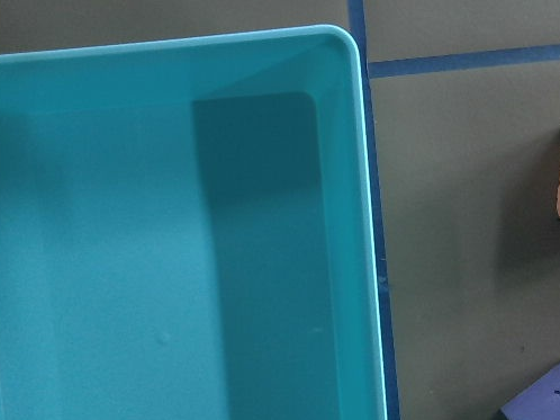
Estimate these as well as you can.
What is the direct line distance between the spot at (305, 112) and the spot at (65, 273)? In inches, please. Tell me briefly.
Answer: From the spot at (305, 112) to the spot at (65, 273) it is 7.5 in.
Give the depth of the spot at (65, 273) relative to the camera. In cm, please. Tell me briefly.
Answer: Looking through the camera, the spot at (65, 273) is about 34.3 cm away.
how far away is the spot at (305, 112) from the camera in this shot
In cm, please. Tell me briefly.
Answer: In this image, the depth of the spot at (305, 112) is roughly 33.9 cm.
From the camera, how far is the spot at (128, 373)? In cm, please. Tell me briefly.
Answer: In camera coordinates, the spot at (128, 373) has a depth of 34.7 cm.
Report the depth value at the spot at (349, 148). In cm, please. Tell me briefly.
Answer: The range from the camera to the spot at (349, 148) is 25.9 cm.
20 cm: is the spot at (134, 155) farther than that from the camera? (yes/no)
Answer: yes
